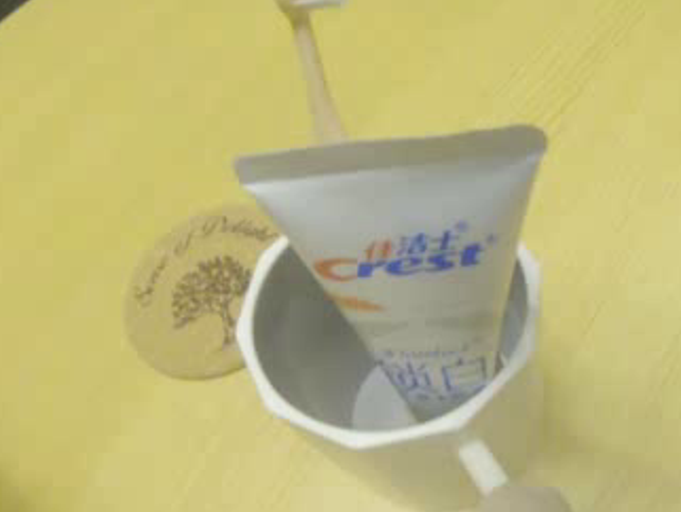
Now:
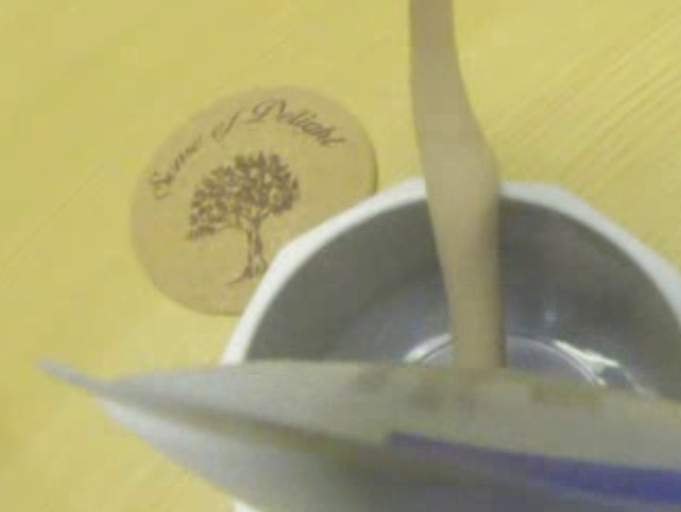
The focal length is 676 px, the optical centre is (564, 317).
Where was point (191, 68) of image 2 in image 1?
[143, 206]
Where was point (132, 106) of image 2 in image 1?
[103, 243]
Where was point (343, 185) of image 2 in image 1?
hidden
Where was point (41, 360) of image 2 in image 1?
[75, 446]
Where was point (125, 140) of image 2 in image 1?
[105, 269]
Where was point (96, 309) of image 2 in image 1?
[114, 397]
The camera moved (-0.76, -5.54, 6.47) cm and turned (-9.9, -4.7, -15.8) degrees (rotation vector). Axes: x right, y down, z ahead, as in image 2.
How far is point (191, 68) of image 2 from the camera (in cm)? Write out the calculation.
Match in image 1: (143, 206)
Lens distortion: too large to triangulate
Depth by eye ≈ 24.1 cm
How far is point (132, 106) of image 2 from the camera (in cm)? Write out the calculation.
Match in image 1: (103, 243)
Lens distortion: too large to triangulate
Depth by eye ≈ 23.4 cm
